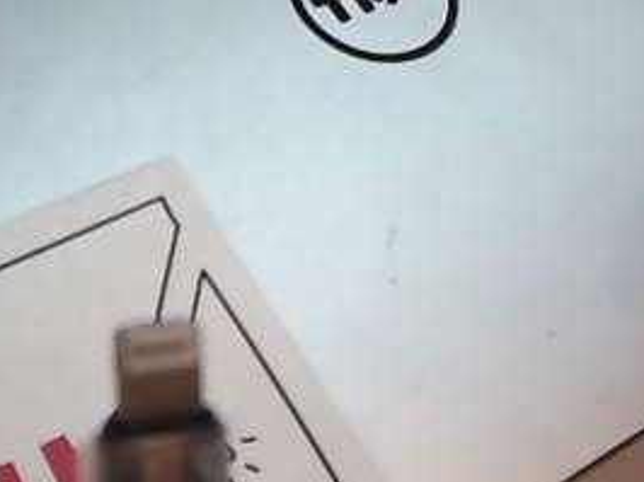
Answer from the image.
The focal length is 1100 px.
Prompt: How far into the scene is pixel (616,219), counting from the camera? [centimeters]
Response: 23.7 centimeters

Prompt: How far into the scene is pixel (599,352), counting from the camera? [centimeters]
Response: 22.0 centimeters

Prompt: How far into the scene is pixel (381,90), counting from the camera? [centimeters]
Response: 24.2 centimeters

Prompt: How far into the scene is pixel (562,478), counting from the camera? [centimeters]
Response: 20.5 centimeters

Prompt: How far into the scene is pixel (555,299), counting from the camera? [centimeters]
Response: 22.4 centimeters

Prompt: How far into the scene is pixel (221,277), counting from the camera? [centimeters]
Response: 21.1 centimeters

